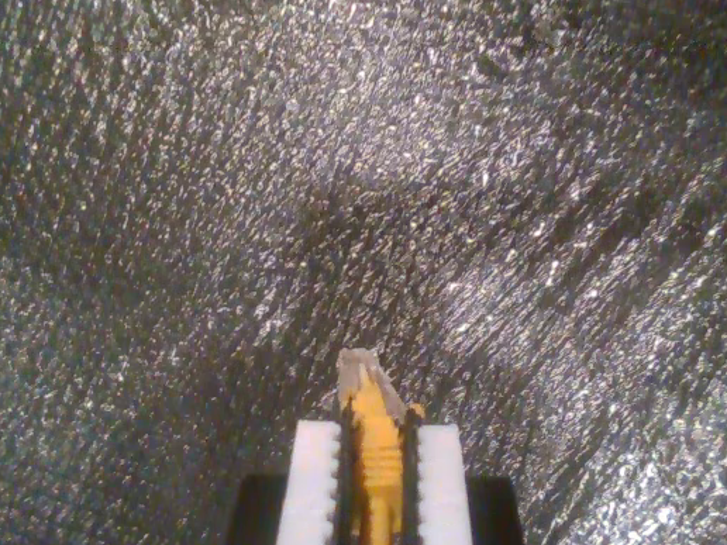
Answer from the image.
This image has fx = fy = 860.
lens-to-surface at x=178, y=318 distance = 34.1 cm
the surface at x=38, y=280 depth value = 34.7 cm
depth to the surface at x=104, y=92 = 34.6 cm
